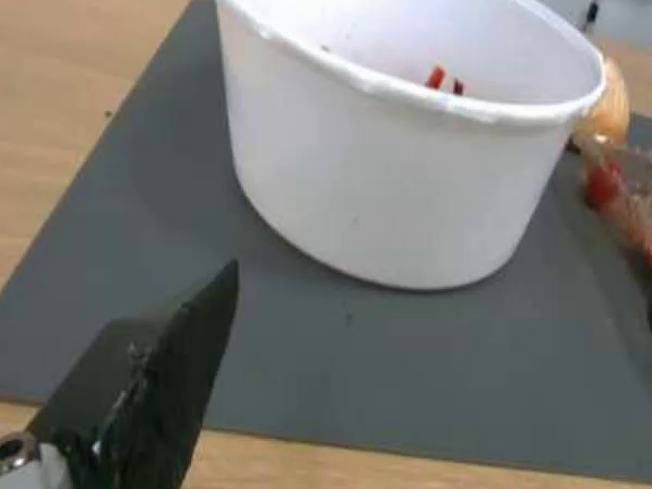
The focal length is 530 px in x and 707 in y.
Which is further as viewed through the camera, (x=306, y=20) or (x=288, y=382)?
(x=306, y=20)

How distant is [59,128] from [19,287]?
4.55 inches

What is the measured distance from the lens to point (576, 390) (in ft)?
0.833

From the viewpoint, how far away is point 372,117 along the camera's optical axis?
22.8cm

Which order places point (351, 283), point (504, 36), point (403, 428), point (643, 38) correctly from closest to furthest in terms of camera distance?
point (403, 428) < point (351, 283) < point (504, 36) < point (643, 38)

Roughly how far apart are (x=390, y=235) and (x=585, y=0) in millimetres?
3125

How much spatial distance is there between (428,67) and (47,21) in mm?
287

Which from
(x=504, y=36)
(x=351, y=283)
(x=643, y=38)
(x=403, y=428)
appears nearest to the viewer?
(x=403, y=428)

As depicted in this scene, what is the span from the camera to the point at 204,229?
0.966ft

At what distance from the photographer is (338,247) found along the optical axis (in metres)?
0.274

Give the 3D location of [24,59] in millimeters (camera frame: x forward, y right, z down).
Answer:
(391, -199, -92)

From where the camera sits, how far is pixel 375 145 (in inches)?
9.26

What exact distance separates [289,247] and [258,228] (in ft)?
0.066

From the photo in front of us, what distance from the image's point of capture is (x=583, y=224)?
37.0 centimetres

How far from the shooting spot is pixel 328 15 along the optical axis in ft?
1.286

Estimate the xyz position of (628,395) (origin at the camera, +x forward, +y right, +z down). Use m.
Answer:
(0.257, 0.159, 0.059)

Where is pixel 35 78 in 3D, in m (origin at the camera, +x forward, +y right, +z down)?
(0.376, -0.184, -0.079)

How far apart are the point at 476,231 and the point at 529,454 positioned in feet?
0.289

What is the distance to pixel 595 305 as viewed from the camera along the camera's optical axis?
0.306 meters

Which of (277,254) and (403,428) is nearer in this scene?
(403,428)

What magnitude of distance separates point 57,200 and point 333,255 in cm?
14.3

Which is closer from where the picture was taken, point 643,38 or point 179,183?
point 179,183

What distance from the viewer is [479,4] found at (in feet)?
1.229
